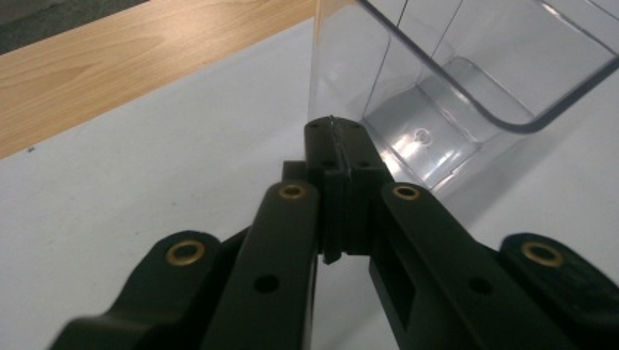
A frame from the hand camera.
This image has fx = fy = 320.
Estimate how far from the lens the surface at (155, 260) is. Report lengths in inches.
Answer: It's roughly 2.5 in from the lens.
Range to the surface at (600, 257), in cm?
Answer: The camera is 15.0 cm from the surface at (600, 257).
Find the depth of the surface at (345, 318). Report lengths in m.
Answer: Looks like 0.134 m.
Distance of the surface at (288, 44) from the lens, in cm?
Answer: I'd say 20.2 cm.
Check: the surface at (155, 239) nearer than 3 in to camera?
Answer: no
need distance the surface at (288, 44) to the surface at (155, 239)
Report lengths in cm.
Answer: Roughly 13.9 cm in a straight line.
